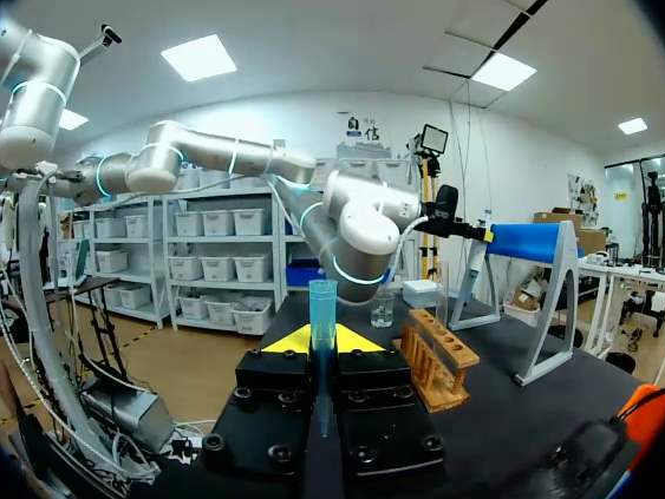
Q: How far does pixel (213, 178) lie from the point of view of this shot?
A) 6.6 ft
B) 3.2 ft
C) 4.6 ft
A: A
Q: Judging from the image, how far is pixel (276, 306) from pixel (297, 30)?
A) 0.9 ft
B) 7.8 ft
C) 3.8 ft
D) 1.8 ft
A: B
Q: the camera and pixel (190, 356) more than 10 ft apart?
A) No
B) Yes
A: A
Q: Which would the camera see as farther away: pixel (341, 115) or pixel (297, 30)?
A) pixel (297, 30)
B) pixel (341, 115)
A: B
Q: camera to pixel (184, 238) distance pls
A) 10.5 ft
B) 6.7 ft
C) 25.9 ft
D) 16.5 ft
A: B
